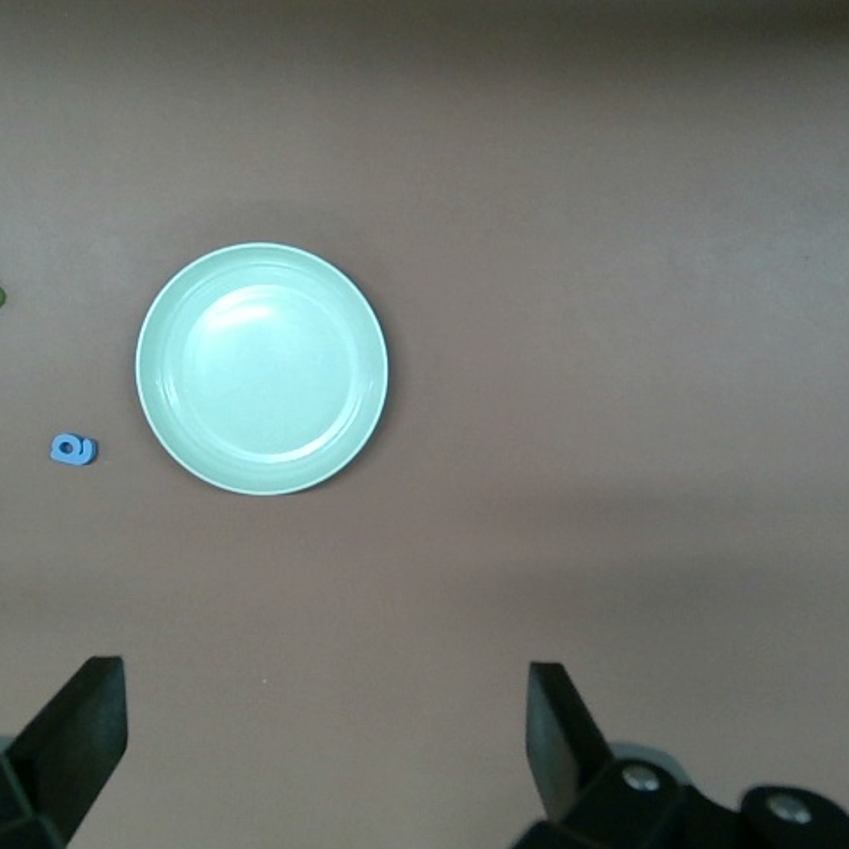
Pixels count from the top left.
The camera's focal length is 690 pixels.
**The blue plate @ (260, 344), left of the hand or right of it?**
left

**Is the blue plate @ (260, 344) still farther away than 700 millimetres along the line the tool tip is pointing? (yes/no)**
no

